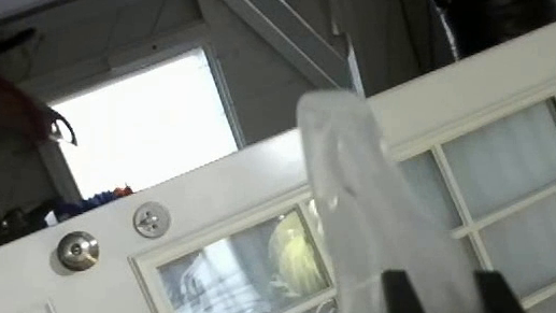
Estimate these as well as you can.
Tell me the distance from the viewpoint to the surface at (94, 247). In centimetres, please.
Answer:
Roughly 135.4 centimetres.
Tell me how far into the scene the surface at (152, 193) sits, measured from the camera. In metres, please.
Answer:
1.386 metres.
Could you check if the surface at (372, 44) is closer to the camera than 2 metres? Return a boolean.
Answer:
false
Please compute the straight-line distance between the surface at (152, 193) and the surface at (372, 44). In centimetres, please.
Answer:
Close to 200.6 centimetres.
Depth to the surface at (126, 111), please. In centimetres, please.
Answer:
371.7 centimetres or so.
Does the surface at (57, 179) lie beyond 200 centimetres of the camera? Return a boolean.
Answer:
true
